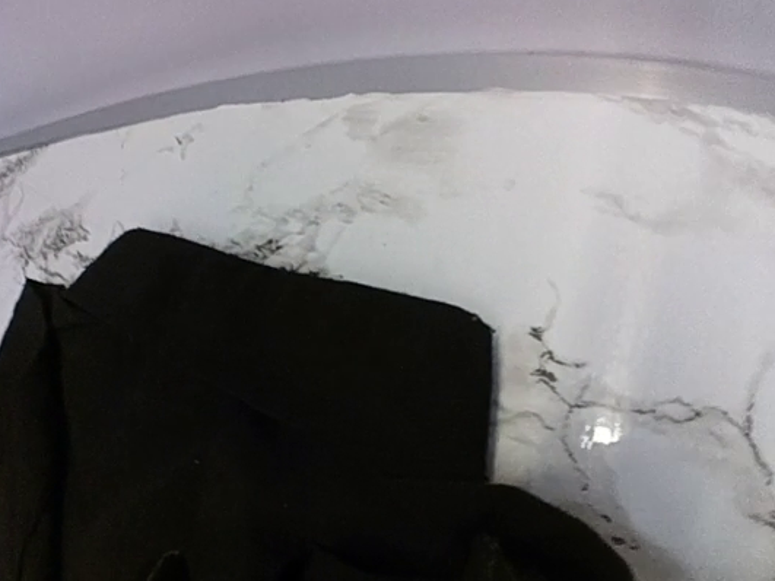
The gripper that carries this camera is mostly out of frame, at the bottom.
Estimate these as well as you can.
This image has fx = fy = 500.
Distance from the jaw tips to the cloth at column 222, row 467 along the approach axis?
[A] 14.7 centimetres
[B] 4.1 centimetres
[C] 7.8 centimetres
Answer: B
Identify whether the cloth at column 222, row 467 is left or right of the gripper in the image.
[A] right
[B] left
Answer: B
